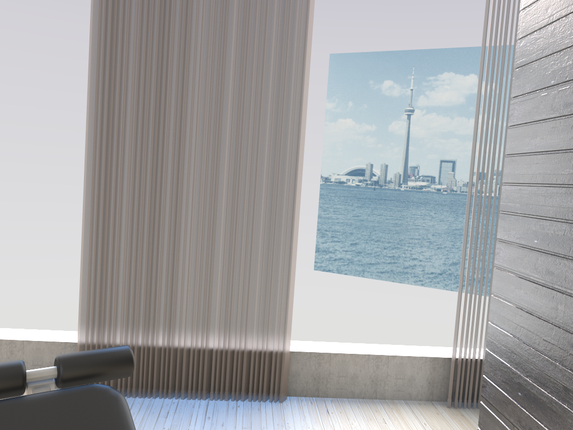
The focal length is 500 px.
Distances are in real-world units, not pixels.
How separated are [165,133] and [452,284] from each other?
30220mm

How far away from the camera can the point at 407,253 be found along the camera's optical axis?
31522 mm

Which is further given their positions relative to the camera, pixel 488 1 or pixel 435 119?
pixel 435 119

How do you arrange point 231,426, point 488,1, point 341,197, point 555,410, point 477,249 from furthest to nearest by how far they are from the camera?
1. point 341,197
2. point 477,249
3. point 488,1
4. point 231,426
5. point 555,410

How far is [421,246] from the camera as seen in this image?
102ft

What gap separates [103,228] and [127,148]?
43cm

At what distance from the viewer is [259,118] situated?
2.59 m

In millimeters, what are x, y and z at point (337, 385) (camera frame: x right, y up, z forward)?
(290, -965, 2811)

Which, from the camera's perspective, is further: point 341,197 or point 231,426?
point 341,197

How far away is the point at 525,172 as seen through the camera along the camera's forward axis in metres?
2.06

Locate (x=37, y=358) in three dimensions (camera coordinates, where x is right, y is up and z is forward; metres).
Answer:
(-1.34, -0.77, 2.67)

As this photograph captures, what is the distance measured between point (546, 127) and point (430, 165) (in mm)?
29975

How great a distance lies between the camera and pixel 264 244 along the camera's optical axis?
2.64 m

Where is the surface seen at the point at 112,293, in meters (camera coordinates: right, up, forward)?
(-0.91, -0.41, 2.60)

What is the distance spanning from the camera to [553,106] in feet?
6.21

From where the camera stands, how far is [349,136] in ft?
108

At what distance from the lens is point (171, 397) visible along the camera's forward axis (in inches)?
105

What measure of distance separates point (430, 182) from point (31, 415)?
31.3 metres

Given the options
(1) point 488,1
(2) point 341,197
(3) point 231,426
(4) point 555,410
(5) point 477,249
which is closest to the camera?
(4) point 555,410

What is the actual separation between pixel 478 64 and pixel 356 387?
3034cm

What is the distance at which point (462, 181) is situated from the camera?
2994 centimetres

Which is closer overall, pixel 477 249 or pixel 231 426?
pixel 231 426

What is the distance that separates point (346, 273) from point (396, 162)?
8046 mm
